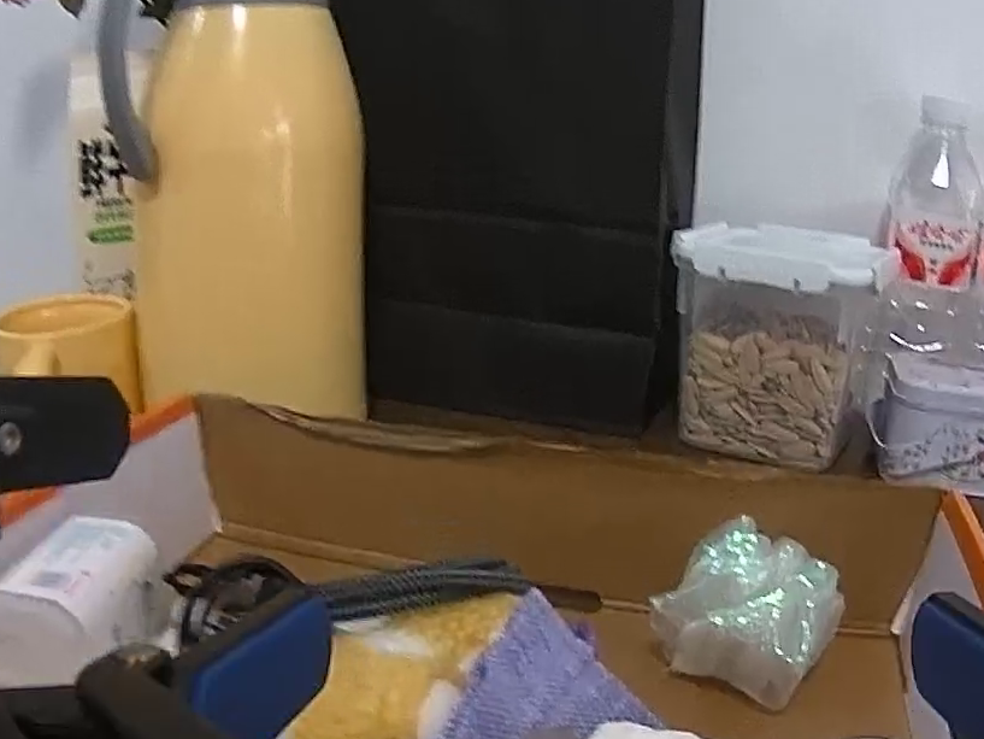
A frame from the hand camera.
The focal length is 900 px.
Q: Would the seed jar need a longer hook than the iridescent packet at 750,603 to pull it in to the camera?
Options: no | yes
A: yes
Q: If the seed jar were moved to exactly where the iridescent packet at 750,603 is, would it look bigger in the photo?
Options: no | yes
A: yes
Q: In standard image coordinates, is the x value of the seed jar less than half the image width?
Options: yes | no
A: no
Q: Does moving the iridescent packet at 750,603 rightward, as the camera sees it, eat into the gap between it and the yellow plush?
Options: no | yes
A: no
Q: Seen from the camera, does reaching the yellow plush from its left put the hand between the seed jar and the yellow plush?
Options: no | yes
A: no
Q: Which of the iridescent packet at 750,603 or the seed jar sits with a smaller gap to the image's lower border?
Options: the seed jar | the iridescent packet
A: the iridescent packet
